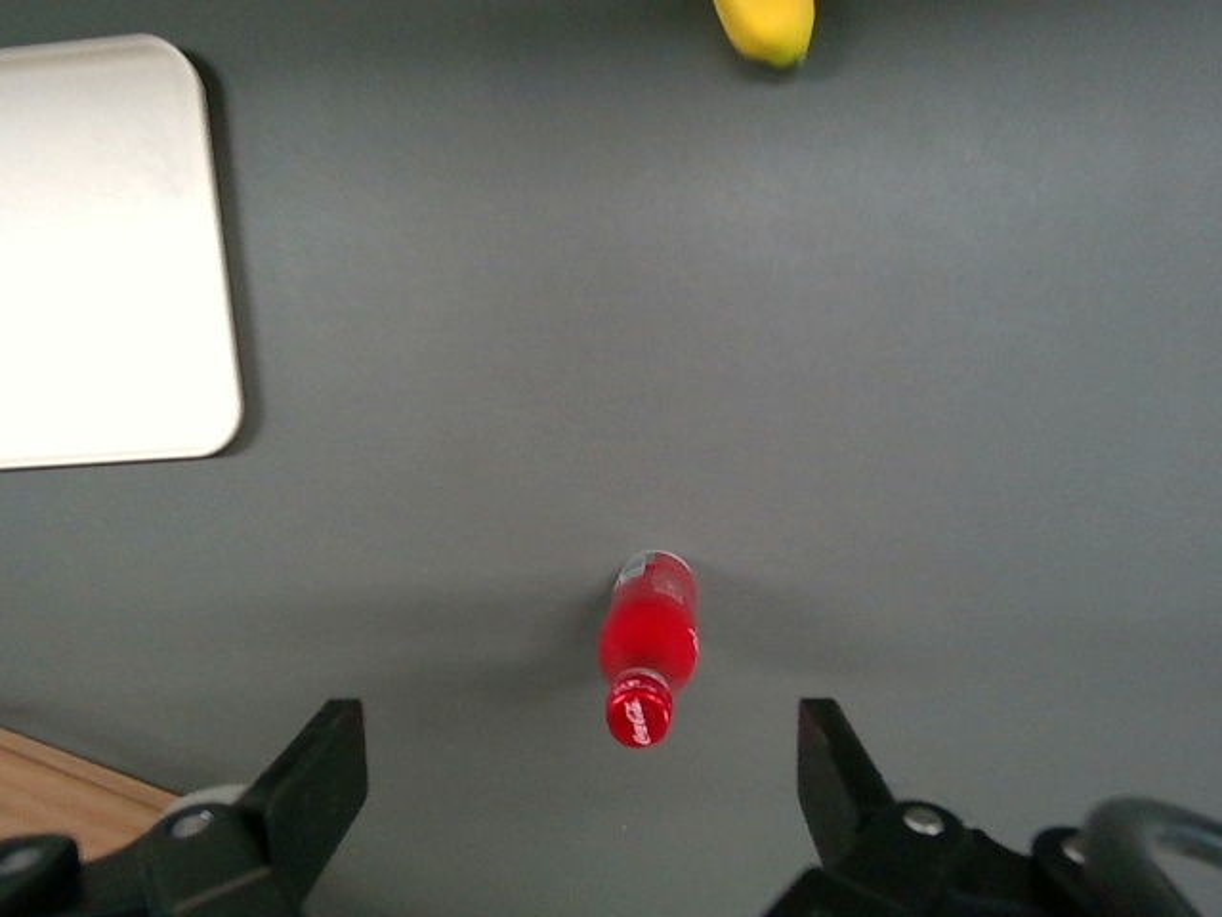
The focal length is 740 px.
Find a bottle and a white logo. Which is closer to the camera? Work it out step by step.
Bottle: pixel (646, 640), depth ≈ 35.9 cm
White logo: pixel (634, 711), depth ≈ 31.5 cm
Compare the depths: 31.5 < 35.9
Closer to the camera: white logo
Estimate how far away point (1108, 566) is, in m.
0.462
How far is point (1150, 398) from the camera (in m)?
0.449
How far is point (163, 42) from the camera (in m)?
0.462
